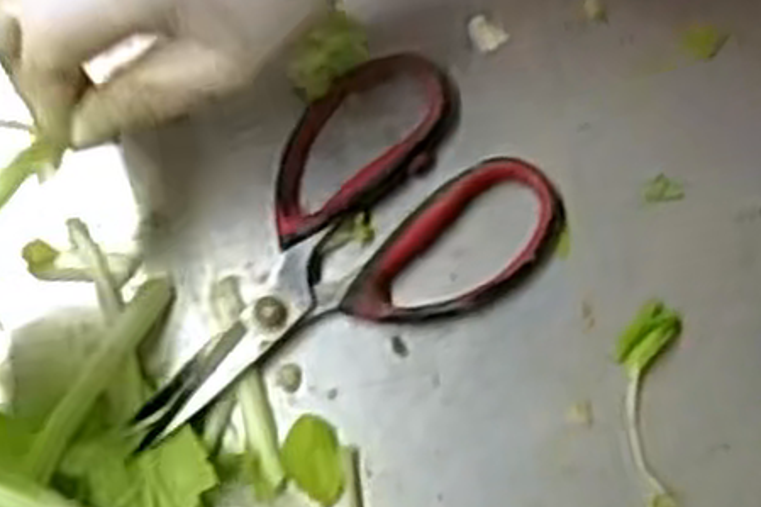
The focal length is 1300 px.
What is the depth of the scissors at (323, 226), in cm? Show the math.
Edges: (458, 102), (136, 427)
True size parallel to the image plane ≈ 17.9 cm
Apparent size = √((458 − 136)² + (427 − 102)²) = 458 px
Depth = focal length × true size ÷ apparent size = 1300 × 17.9 ÷ 458 = 50.8 cm
